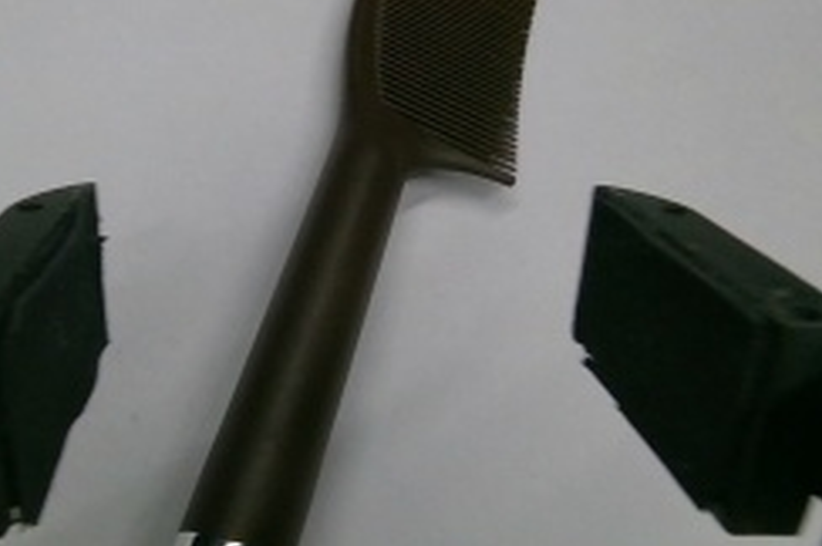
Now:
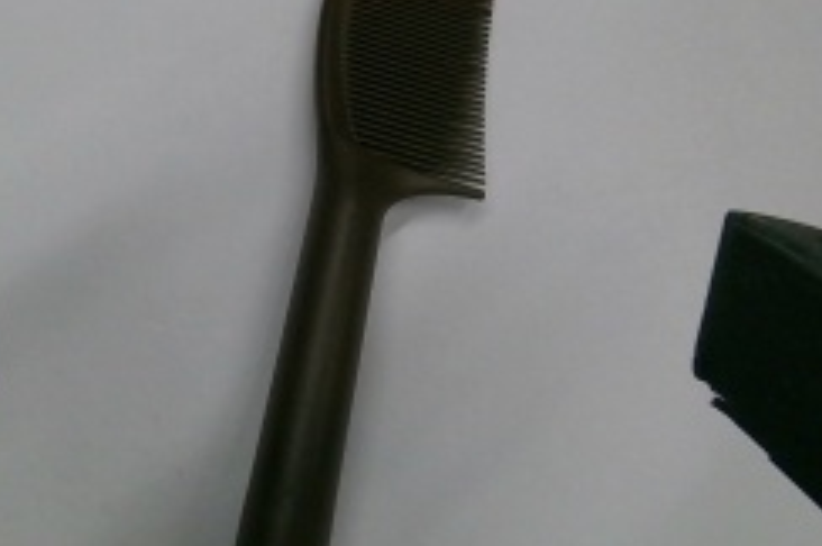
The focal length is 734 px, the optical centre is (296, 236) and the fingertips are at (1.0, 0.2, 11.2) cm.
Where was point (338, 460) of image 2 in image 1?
[332, 414]
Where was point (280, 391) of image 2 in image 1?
[276, 318]
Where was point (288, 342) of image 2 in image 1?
[291, 270]
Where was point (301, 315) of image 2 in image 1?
[307, 253]
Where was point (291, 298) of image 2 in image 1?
[297, 237]
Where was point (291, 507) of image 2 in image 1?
[272, 451]
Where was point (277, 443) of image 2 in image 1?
[263, 380]
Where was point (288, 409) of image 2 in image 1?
[282, 339]
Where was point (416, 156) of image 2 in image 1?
[445, 131]
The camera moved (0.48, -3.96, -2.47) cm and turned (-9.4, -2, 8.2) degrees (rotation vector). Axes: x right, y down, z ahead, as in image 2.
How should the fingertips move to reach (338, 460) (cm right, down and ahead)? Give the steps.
In image 1: (332, 414)
Lens distortion: small
Without the rotation = (332, 414) rotated by (9.4, 2, -8.2) degrees = (372, 282)
Parallax in y = 282 - 460 = -178 px
Pixels from centre = 282 - 236 = 46 px
Depth = (focal length · move down - pixels from centre · move ahead) / parallax = (734 · (-3.96) - 46 · (-2.47)) / (-178) = (-2906.64 - (-113.62)) / (-178) = -2793.02 / (-178) = 15.7 cm
Right of the camera = (x - centre x) · depth / focal length = (338 - 296) · 15.7 / 734 = 0.9 cm
Down from the camera = (y - centre y) · depth / focal length = (460 - 236) · 15.7 / 734 = 4.8 cm
From the fingertips = (right, down, depth) - fingertips = (0.9, 4.8, 15.7) - (1.0, 0.2, 11.2) = (-0.1, 4.6, 4.5) cm
Would closing now pinch that exact spot? no
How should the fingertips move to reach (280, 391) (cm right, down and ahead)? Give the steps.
In image 1: (276, 318)
Lens distortion: small
Without the rotation = (276, 318) rotated by (9.4, 2, -8.2) degrees = (305, 198)
Parallax in y = 198 - 391 = -193 px
Pixels from centre = 198 - 236 = -38 px
Depth = (focal length · move down - pixels from centre · move ahead) / parallax = (734 · (-3.96) - (-38) · (-2.47)) / (-193) = (-2906.64 - 93.86) / (-193) = -3000.5 / (-193) = 15.5 cm
Right of the camera = (x - centre x) · depth / focal length = (280 - 296) · 15.5 / 734 = -0.3 cm
Down from the camera = (y - centre y) · depth / focal length = (391 - 236) · 15.5 / 734 = 3.3 cm
From the fingertips = (right, down, depth) - fingertips = (-0.3, 3.3, 15.5) - (1.0, 0.2, 11.2) = (-1.3, 3.1, 4.3) cm
Would closing now pinch that exact spot? no
